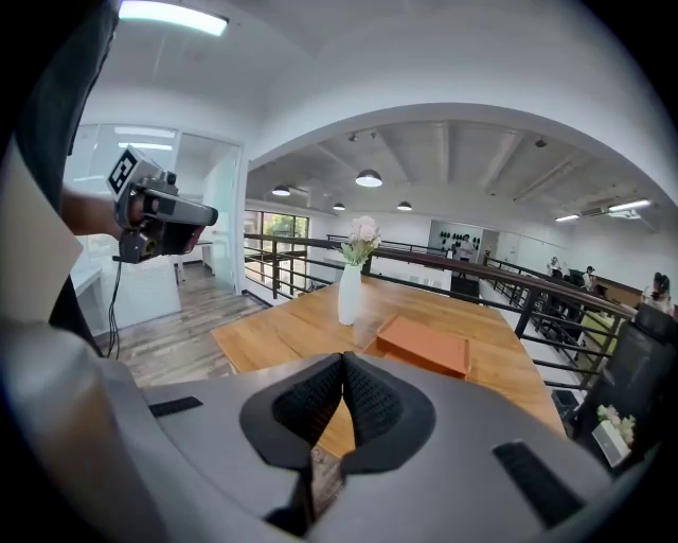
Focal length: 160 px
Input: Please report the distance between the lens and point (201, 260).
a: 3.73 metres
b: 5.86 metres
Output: a
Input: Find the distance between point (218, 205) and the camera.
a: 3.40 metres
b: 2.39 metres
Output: b
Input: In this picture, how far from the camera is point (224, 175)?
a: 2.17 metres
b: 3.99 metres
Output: a
